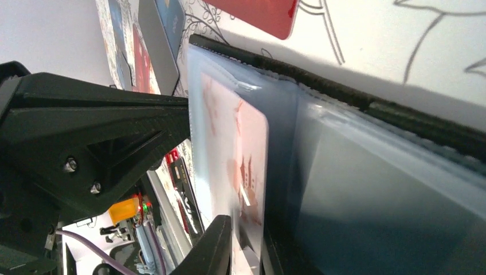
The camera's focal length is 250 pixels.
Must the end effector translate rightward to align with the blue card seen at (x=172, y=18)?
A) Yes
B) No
B
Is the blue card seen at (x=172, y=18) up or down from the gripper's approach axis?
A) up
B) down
A
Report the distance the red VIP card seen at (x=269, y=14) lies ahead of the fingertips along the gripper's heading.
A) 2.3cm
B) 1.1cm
B
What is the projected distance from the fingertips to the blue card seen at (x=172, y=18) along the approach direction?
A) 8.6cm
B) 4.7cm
A
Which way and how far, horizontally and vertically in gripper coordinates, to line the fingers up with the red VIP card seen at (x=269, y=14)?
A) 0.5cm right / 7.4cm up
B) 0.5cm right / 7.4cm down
A
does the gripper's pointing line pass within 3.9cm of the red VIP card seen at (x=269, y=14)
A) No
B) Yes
A
